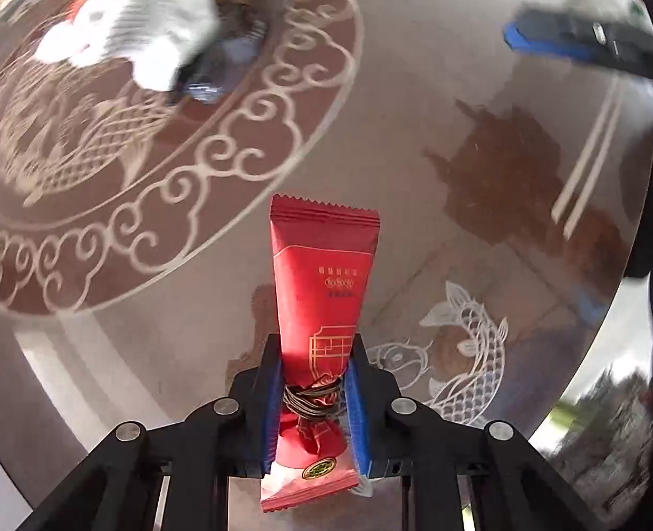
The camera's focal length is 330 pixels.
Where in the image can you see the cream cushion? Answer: Not in frame.
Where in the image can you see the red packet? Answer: (322, 289)
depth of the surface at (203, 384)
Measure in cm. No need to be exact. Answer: Approximately 13 cm.
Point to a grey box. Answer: No grey box in view.
